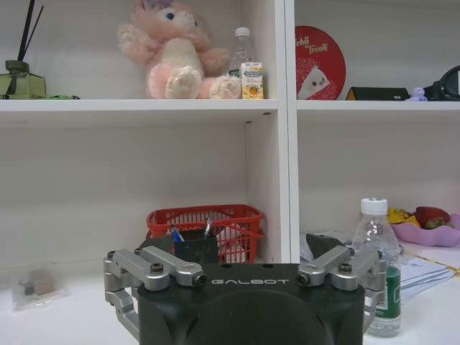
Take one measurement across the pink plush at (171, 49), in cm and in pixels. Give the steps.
True size ≈ 21.4 cm
Edges: (121, 49), (225, 49)
Size in the image = 225 − 121 = 104 px
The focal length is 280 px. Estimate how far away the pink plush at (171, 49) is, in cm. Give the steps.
Depth = focal length × true size ÷ size in the image = 280 × 21.4 ÷ 104 = 57.6 cm
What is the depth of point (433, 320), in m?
0.389
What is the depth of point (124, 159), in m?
0.677
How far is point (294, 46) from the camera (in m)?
0.501
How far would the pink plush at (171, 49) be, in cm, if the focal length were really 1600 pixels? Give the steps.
Depth = focal length × true size ÷ size in the image = 1600 × 21.4 ÷ 104 = 329.2 cm
